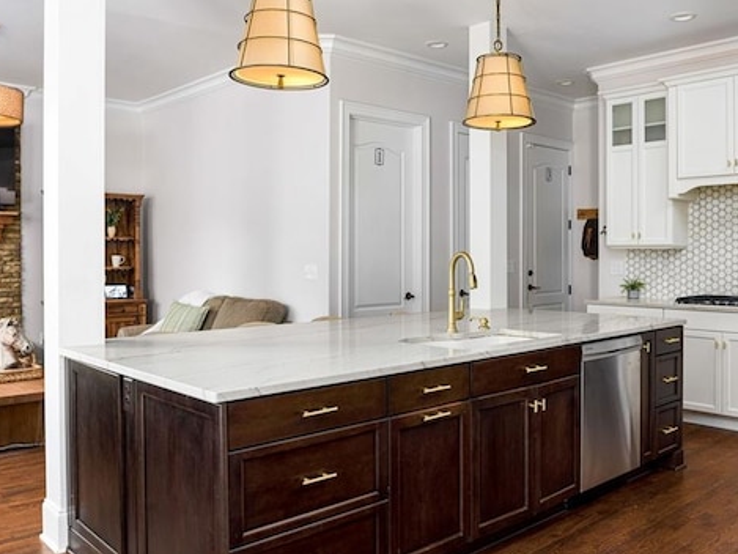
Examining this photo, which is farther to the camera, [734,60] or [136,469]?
[734,60]

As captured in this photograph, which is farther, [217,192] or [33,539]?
[217,192]

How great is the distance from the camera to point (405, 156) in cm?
559

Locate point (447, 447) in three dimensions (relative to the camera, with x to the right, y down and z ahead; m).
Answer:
(0.30, 0.64, 2.65)

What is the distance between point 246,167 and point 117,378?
3.65 metres

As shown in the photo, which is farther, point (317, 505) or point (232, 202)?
point (232, 202)

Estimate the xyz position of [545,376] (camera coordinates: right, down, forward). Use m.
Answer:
(0.78, 0.44, 3.07)

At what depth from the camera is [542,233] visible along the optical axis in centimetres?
661

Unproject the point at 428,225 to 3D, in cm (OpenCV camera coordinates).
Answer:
(49, -41, 567)

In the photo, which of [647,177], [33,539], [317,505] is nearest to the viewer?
[317,505]

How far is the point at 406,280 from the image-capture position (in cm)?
561

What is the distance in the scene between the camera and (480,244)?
468 cm

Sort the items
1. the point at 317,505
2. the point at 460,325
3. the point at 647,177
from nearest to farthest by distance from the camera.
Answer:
1. the point at 317,505
2. the point at 460,325
3. the point at 647,177

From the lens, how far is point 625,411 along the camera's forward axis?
354 cm

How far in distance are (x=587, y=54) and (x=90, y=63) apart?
3.68 metres

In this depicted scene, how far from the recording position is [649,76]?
5358 mm

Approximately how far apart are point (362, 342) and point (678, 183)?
3.30 metres

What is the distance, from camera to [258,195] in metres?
5.81

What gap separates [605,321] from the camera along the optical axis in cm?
386

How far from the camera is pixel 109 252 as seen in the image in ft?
23.9

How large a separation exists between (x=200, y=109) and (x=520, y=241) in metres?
3.16

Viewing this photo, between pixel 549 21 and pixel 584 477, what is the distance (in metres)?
2.87

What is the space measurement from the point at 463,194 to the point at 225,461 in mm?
4297
